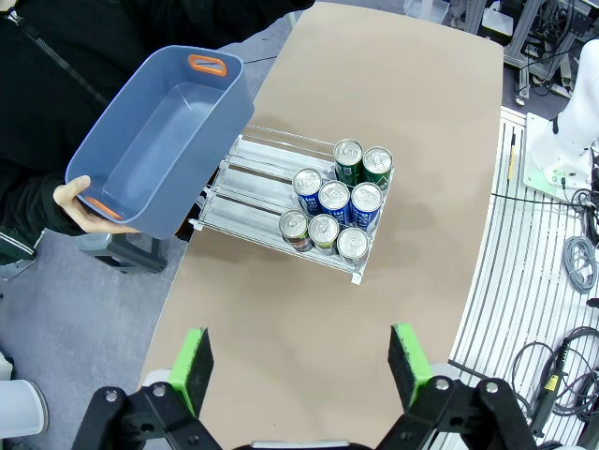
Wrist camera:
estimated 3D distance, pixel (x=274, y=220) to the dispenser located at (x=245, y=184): 0.111 meters
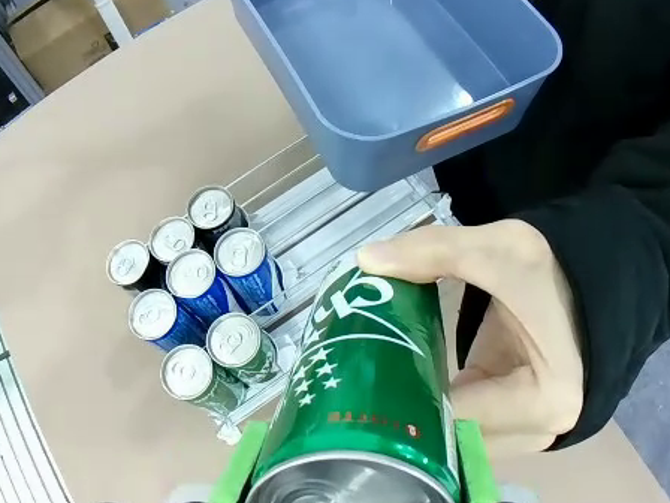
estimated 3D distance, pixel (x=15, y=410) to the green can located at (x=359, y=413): 0.850 meters
